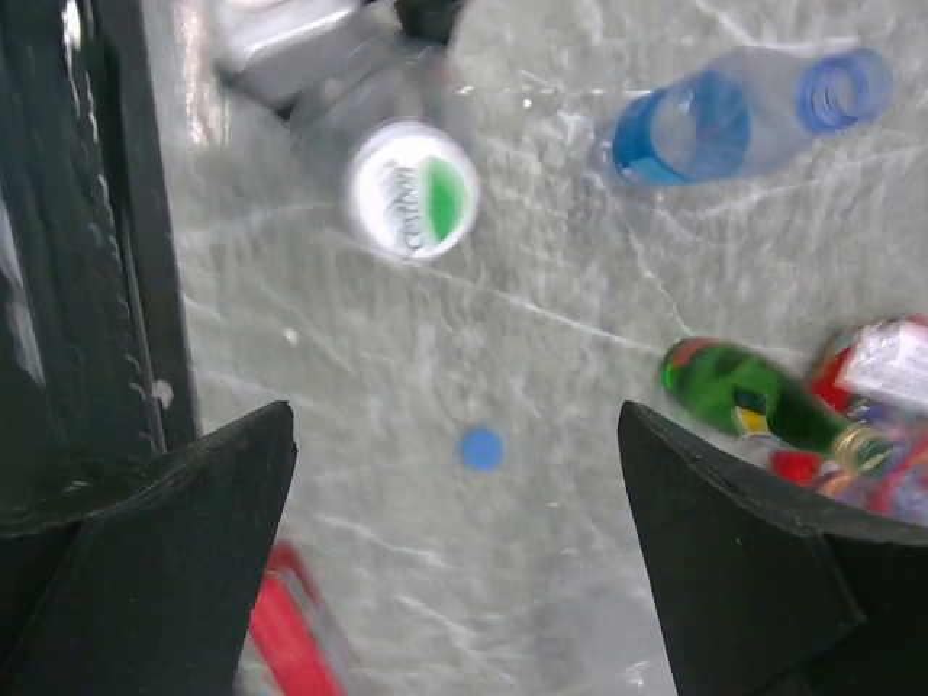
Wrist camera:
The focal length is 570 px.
### If the two were slid sideways, each keeping its distance from the camera, until they overlapped in the picture, which of the green bottle at (x=722, y=383) or the blue-labelled bottle at (x=746, y=115) would be on top?
1) the blue-labelled bottle
2) the green bottle
1

### If a spotlight crossed the photo starting at the right edge, would it light the blue-labelled bottle at (x=746, y=115) before or after lighting the centre?
1) before
2) after
1

### Does reaching the green bottle at (x=722, y=383) with the camera take a longer move than reaching the blue-labelled bottle at (x=746, y=115)?
1) no
2) yes
2

### If the arm slides the blue cap at (x=482, y=445) to the left in the image, does that move it toward or away from the blue-labelled bottle at (x=746, y=115)?
1) toward
2) away from
2

### If a cursor moved straight across the picture from right to left, would it pass the green bottle at (x=722, y=383) before the blue cap at (x=482, y=445)?
1) yes
2) no
1

### After a quarter turn clockwise of the image, which of the blue-labelled bottle at (x=746, y=115) or the green bottle at (x=722, y=383) lies closer to the left edge?
1) the green bottle
2) the blue-labelled bottle
1

